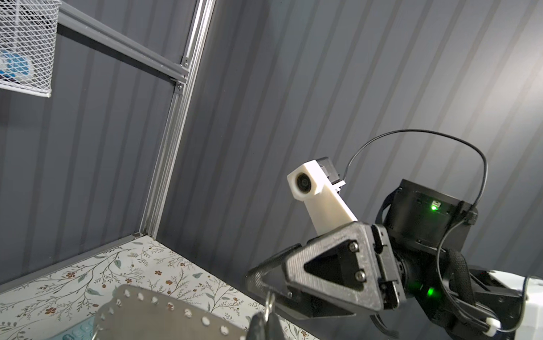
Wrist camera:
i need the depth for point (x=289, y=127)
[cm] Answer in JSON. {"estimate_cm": 63.5}
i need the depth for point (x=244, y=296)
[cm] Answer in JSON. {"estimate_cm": 62.7}
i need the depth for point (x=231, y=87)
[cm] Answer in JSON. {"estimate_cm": 67.4}
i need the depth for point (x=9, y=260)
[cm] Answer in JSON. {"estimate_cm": 43.3}
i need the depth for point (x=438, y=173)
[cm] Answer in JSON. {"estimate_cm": 55.0}
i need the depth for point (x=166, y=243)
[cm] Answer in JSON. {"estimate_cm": 76.5}
